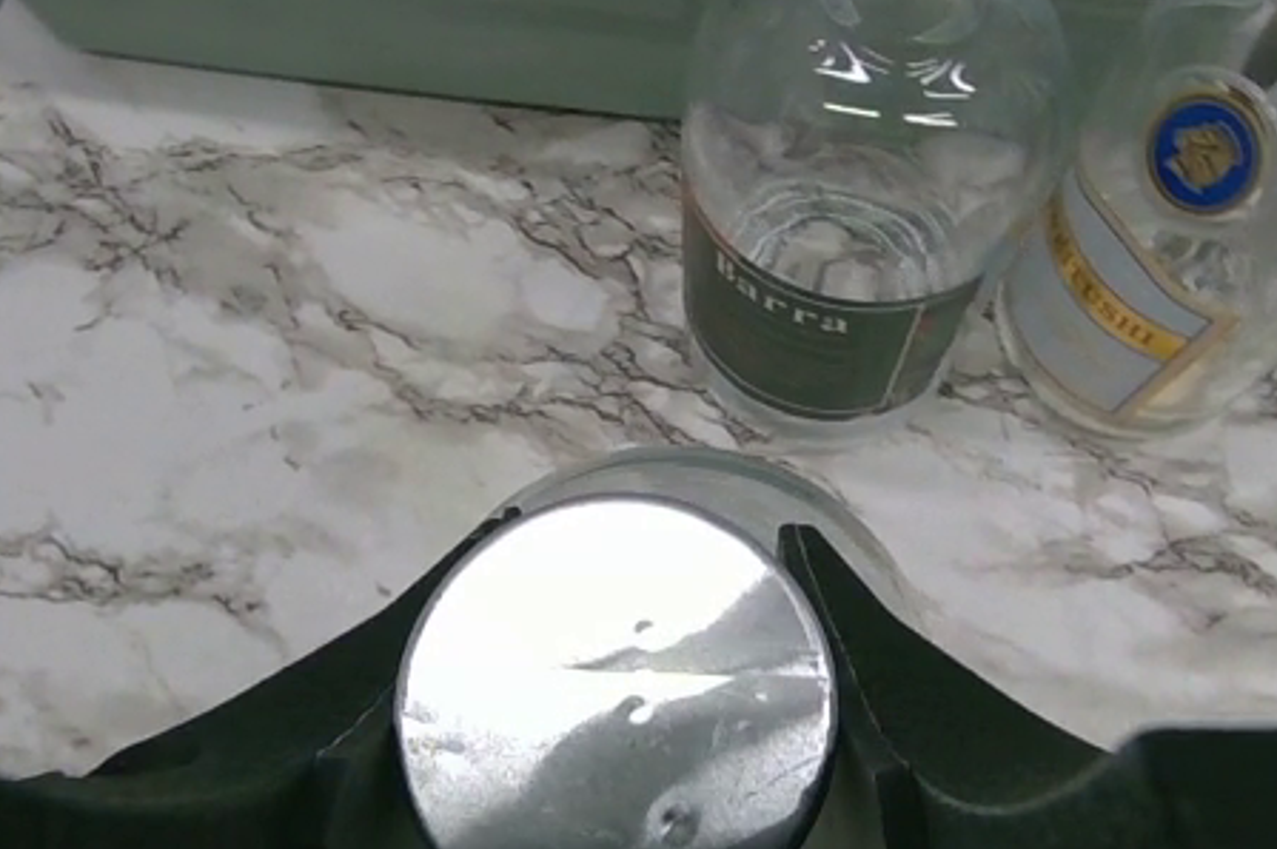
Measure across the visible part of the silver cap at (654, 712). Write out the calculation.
Physical size: about 3.3 cm
Edges: (410, 774), (830, 669)
Size in pixels = sqrt((830 - 410)^2 + (774 - 669)^2) = 433 px
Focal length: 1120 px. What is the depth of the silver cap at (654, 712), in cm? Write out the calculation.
Distance from the camera = focal length * physical size / size in pixels = 1120 * 3.3 / 433 = 8.5 cm
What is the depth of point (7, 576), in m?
0.35
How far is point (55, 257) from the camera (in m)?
0.39
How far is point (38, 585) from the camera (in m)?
0.35
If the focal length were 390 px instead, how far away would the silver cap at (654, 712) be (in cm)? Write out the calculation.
Distance from the camera = focal length * physical size / size in pixels = 390 * 3.3 / 433 = 3.0 cm
